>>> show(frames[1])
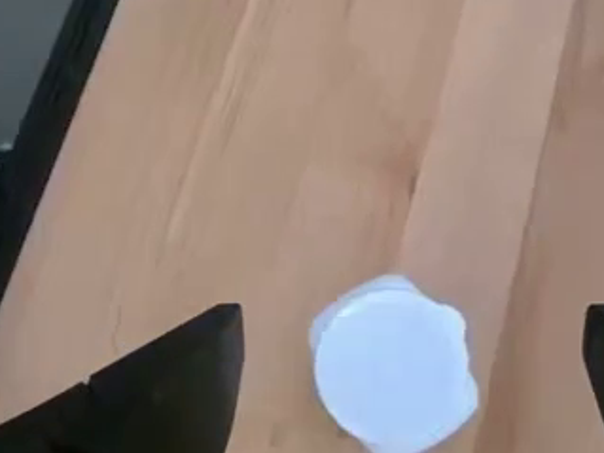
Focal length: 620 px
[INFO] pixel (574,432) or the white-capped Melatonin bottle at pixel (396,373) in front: white-capped Melatonin bottle at pixel (396,373)
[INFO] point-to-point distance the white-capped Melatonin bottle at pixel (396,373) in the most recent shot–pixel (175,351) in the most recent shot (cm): 7.9
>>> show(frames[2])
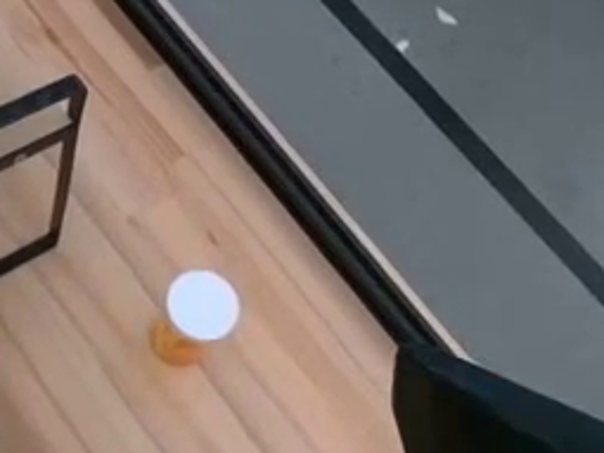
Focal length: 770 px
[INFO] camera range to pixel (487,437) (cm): 8.9
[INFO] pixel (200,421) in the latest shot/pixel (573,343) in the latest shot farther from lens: pixel (573,343) in the latest shot
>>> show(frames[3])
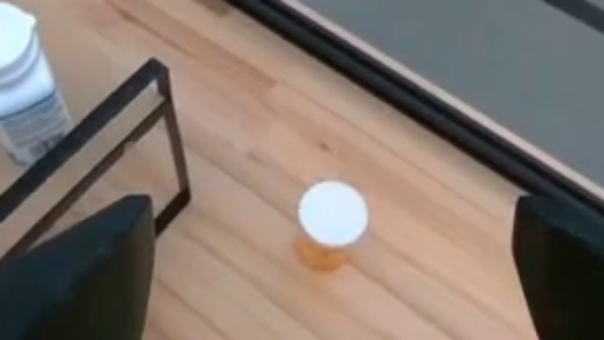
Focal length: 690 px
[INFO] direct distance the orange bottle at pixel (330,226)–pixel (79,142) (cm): 18.0
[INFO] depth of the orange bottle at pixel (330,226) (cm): 45.0
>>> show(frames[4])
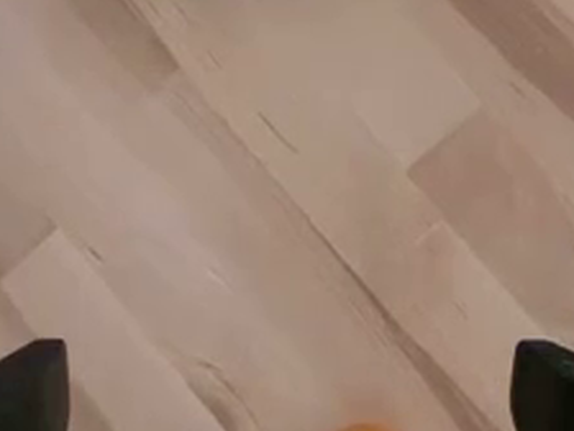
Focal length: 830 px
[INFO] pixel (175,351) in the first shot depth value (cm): 8.7
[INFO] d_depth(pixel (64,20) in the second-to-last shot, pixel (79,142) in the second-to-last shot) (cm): 7.0
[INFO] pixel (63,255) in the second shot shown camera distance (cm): 51.0
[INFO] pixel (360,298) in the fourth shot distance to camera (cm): 38.4
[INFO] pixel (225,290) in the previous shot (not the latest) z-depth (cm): 49.3
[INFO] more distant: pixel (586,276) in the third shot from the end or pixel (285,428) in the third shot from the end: pixel (586,276) in the third shot from the end
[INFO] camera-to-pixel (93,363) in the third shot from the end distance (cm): 48.5
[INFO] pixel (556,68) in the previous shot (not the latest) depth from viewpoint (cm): 161.2
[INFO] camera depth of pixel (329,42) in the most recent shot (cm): 38.6
